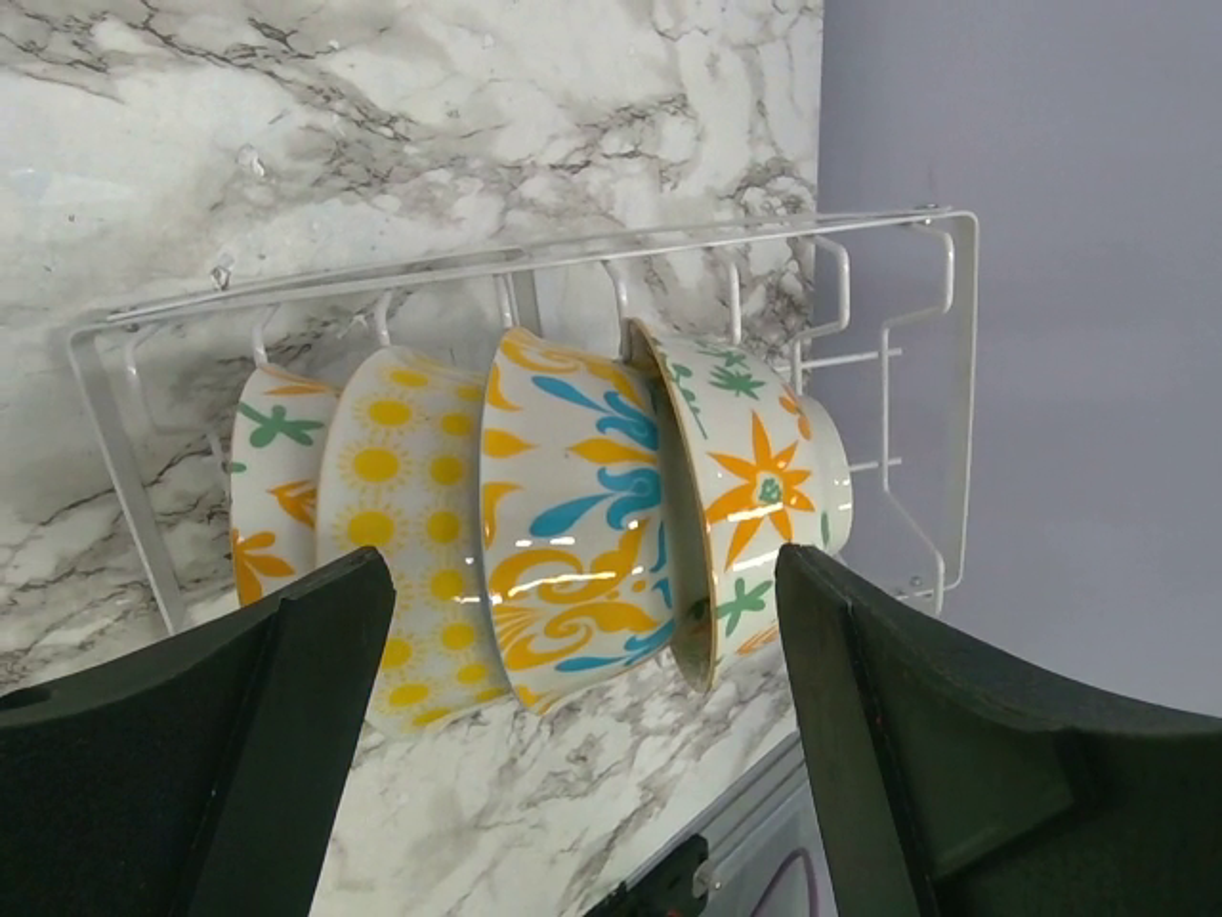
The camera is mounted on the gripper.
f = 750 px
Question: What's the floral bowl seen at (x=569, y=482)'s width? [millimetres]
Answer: About 47 mm.

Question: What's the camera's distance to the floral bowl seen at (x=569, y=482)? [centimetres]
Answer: Somewhere near 18.5 cm.

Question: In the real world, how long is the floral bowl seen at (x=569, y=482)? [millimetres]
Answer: My estimate is 96 mm.

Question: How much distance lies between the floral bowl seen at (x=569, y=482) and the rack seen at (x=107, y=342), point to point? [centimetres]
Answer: Roughly 17.8 cm.

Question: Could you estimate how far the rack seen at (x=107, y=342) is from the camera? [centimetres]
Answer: The depth is 24.9 cm.

